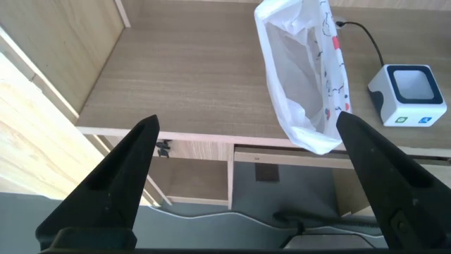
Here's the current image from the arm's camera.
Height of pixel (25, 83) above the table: 10.3cm
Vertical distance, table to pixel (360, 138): 29.0cm
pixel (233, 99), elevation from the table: 0.0cm
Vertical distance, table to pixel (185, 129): 0.0cm
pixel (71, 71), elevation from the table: 6.3cm
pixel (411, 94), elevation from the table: 5.7cm
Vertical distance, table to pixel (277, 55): 4.2cm
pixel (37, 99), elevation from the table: 6.2cm
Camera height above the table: 38.1cm
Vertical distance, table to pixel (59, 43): 11.6cm
